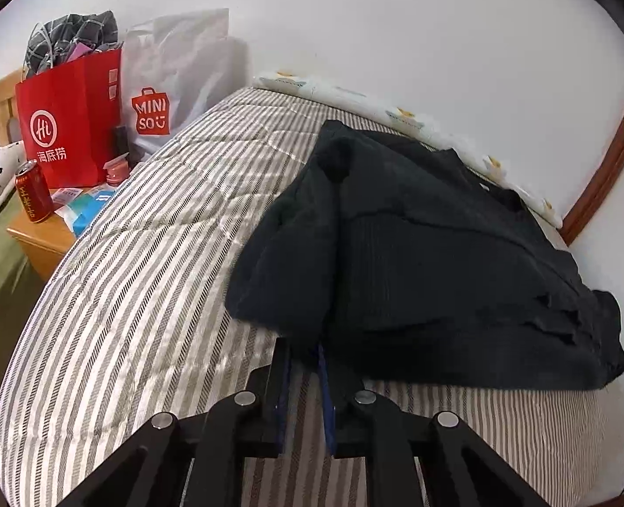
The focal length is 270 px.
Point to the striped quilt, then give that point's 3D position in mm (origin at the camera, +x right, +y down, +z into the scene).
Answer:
[154, 280], at (-93, 15, 140)

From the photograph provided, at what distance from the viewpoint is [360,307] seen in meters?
0.112

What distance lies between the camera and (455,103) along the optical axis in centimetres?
46.2

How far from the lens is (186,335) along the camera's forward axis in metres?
0.125

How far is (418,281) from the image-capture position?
0.122 m

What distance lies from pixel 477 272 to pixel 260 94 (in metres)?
0.462

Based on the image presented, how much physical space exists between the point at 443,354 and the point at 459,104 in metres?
0.574

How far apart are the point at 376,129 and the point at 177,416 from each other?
0.502m

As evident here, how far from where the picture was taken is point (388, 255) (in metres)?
0.124

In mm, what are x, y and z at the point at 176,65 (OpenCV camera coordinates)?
(-229, -333, 341)

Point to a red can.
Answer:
[35,192]

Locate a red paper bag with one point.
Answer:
(65,121)

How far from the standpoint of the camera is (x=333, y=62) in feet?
1.453

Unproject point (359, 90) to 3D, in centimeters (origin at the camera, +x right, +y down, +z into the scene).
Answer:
(9.9, -33.6, 47.7)

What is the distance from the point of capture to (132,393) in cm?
9.5

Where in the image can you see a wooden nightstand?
(44, 236)

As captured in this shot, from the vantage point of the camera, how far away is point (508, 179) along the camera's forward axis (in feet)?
1.664

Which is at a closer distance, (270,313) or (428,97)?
(270,313)

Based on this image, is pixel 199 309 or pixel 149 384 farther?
pixel 199 309

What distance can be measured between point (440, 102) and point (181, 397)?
635 millimetres

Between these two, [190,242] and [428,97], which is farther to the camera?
[428,97]

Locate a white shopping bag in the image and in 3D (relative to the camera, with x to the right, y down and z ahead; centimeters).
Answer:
(168, 81), at (-24.8, -31.2, 35.6)
